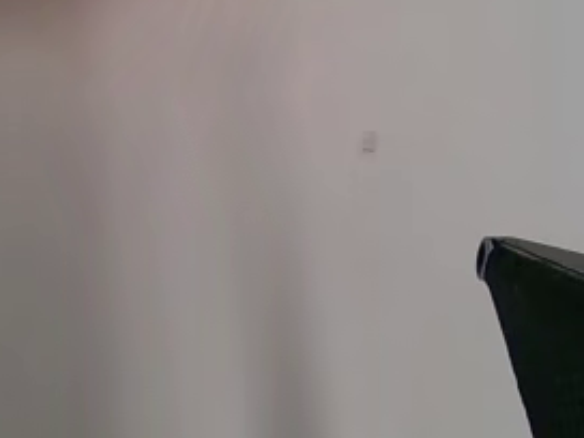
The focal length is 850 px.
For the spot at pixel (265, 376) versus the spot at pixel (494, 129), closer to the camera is the spot at pixel (265, 376).
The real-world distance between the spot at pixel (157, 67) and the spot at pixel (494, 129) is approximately 3.1 in.
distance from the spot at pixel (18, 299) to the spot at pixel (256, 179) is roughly 2.3 in
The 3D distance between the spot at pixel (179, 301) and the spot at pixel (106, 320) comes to 0.6 in.
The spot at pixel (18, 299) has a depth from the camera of 6.8 in.
